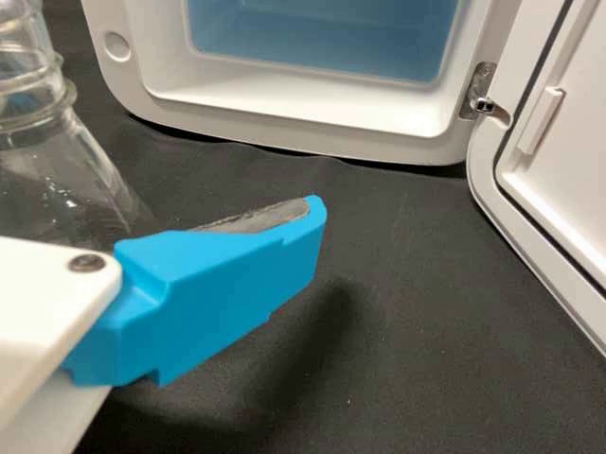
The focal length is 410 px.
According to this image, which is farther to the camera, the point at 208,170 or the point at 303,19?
the point at 303,19

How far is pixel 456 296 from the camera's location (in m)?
0.21

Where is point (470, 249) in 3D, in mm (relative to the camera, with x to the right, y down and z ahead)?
(97, 12, 235)

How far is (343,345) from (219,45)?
0.28 m

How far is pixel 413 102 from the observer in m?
0.30

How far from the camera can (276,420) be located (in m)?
0.16

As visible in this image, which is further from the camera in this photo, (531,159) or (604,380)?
(531,159)

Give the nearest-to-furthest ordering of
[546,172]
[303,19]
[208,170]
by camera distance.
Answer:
[546,172] < [208,170] < [303,19]

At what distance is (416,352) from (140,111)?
0.807ft

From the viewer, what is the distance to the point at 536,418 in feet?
0.55

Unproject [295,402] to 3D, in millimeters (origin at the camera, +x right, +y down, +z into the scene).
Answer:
(-1, 71, 168)

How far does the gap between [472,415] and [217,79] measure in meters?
0.27

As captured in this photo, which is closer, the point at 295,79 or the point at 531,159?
the point at 531,159

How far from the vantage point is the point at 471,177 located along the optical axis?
25.9cm

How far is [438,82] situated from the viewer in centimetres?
31.3

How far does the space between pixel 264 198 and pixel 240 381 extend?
4.73 inches

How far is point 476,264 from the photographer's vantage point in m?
0.23

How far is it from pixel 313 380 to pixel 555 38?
18.7 centimetres

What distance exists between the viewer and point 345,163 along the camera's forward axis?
291mm

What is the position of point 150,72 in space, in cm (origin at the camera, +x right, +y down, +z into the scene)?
(-10.3, -10.7, 28.7)

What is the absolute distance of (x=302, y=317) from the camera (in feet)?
0.65

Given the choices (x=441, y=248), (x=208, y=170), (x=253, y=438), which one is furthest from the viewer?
(x=208, y=170)

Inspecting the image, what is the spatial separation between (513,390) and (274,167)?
0.618 ft
